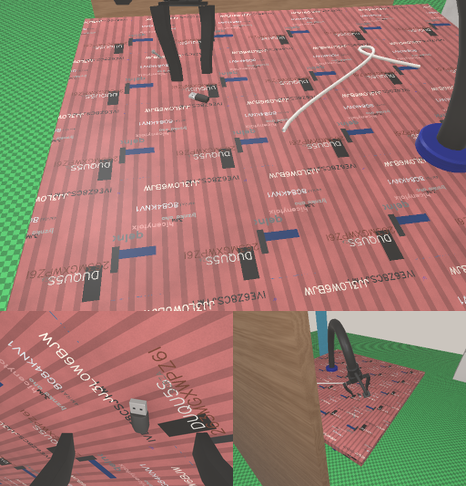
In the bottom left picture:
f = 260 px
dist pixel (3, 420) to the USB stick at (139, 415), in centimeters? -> roughly 18.4 cm
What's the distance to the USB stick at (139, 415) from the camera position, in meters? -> roughly 0.190 m
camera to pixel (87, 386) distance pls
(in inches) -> roughly 7.8 in
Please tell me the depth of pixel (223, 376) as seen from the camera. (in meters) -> roughly 0.149 m
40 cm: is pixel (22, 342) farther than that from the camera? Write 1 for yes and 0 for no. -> 0
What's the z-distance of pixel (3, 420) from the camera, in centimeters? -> roughly 29.7 cm
